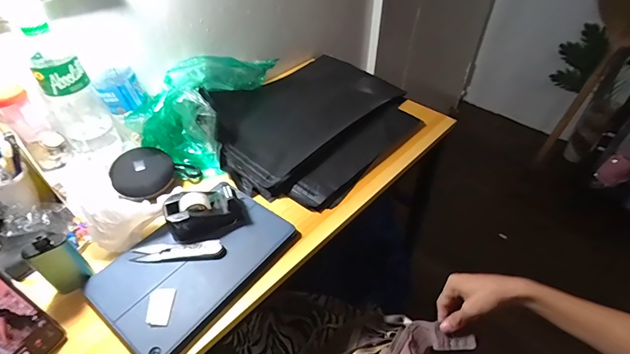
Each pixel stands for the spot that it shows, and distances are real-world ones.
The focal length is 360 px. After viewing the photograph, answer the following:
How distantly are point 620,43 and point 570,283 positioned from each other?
0.981m

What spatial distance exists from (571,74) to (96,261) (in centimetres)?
181.4

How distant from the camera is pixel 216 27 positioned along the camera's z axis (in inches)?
25.92

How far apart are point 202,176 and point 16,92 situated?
26.5cm

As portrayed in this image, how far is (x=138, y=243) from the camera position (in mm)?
502

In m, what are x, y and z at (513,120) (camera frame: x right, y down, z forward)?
(0.992, -0.280, 1.801)

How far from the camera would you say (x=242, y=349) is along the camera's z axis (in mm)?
686

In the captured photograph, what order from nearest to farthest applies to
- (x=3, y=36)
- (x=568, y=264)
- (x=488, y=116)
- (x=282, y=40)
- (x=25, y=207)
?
(x=3, y=36), (x=25, y=207), (x=282, y=40), (x=568, y=264), (x=488, y=116)

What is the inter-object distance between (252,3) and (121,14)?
0.810ft

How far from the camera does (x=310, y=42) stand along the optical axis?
0.862 meters

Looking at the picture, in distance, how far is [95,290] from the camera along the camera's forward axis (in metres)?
0.444

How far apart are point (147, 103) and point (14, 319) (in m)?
0.335

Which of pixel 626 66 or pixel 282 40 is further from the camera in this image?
pixel 626 66

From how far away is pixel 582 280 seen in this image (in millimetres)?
1299

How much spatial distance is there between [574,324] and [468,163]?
1.307 metres

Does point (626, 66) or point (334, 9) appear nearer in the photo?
point (334, 9)

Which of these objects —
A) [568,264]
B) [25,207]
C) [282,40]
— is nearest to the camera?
[25,207]

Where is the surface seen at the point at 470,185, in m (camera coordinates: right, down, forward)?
(0.707, 0.037, 1.645)

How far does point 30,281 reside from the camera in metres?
0.474

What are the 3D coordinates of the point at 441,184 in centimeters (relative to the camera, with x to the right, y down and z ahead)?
(60.0, 3.6, 170.5)

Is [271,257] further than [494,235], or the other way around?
[494,235]

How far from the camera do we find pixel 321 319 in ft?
1.964

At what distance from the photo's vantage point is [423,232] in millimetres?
1389
